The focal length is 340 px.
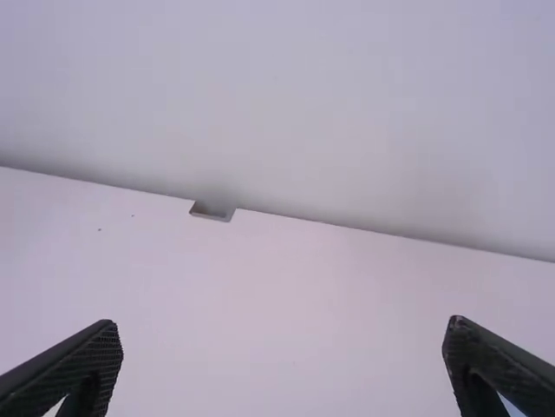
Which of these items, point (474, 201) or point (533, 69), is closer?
point (533, 69)

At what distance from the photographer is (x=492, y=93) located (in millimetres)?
341

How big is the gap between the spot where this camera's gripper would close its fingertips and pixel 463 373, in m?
0.05

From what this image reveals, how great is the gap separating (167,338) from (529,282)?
17.38 inches

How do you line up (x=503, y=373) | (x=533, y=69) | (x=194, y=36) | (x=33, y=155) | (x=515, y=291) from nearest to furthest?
(x=503, y=373)
(x=533, y=69)
(x=194, y=36)
(x=515, y=291)
(x=33, y=155)

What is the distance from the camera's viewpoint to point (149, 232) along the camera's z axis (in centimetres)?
47.9

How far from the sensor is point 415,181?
0.43 meters

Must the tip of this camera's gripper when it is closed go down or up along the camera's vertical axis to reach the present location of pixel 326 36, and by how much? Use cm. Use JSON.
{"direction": "up", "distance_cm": 21.4}

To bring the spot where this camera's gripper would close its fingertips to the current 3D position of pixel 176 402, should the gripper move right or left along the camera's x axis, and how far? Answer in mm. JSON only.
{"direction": "left", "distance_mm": 98}

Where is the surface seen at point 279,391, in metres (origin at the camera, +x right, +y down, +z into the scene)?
(0.001, 0.174, 0.330)

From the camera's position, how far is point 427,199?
0.45 m

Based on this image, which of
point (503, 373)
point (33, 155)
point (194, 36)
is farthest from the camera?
point (33, 155)

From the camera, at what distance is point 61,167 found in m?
0.58

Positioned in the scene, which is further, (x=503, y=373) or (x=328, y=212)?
(x=328, y=212)

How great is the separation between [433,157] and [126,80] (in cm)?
39.7

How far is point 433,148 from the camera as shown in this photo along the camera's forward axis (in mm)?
397

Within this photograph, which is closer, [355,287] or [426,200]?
[355,287]

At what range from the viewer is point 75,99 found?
0.48 metres

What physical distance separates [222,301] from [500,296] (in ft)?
1.10

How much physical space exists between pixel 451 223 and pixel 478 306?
116 mm

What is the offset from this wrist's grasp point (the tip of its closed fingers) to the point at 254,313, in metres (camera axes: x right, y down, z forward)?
(-0.028, 0.080, 0.295)

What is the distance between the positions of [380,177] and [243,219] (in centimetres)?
20.0

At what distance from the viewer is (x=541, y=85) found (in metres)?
0.33

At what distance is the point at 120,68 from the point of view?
0.43 m

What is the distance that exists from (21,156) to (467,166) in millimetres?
703

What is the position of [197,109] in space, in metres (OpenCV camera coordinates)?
(-0.105, -0.134, 0.440)

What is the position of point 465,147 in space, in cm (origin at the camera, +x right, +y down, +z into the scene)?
(21.4, -7.5, 38.6)
